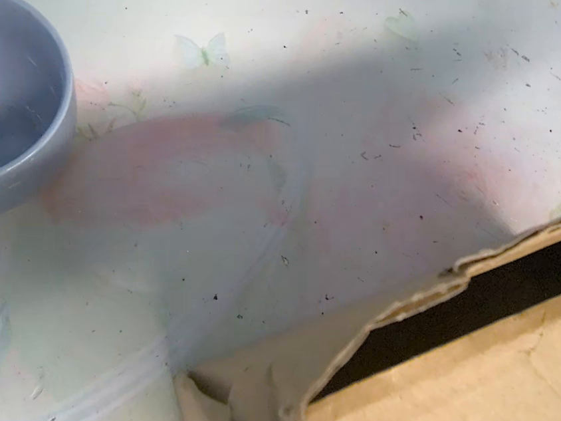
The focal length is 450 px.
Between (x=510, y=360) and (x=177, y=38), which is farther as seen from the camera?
(x=177, y=38)

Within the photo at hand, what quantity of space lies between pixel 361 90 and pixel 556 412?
301mm

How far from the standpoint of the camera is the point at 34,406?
0.811ft

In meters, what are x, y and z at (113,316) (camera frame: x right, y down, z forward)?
(-0.101, 0.060, 0.273)

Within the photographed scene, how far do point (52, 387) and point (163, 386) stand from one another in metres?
0.060

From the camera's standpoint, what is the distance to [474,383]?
114 mm

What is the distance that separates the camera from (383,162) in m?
0.363

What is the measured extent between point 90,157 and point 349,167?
190 millimetres

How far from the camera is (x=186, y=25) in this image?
362mm

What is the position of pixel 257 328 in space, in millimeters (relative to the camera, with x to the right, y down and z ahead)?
(-15, 71, 292)

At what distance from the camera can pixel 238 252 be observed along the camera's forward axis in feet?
1.004

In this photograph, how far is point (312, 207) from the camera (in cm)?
33.2

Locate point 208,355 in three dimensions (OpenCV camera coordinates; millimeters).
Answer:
(-45, 83, 279)

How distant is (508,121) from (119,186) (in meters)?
0.346

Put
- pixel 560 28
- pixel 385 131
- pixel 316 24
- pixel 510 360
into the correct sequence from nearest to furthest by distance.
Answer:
pixel 510 360 → pixel 385 131 → pixel 316 24 → pixel 560 28

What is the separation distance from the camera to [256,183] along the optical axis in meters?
0.328

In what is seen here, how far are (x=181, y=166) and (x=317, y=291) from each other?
126 millimetres

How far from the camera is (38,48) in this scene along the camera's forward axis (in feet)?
0.830

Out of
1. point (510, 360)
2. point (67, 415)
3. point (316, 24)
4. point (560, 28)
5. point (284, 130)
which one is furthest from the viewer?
point (560, 28)

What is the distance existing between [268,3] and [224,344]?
0.897ft

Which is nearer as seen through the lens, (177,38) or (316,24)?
(177,38)

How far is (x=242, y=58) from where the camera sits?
1.195ft

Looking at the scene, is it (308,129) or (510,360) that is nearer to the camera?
(510,360)
